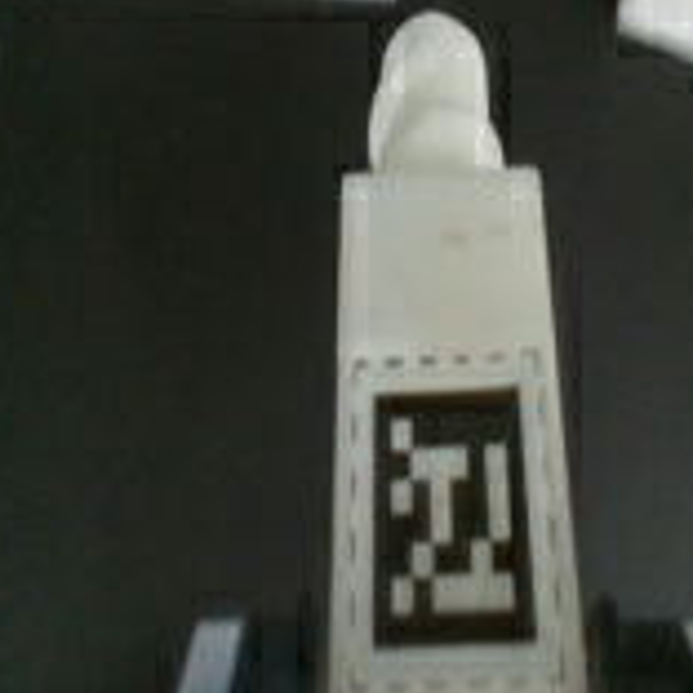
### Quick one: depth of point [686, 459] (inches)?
7 in

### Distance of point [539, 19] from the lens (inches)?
7 in

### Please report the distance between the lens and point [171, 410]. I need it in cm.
18 cm

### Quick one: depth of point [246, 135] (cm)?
18 cm

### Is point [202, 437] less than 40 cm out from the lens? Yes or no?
Yes

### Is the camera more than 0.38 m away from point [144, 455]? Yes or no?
No

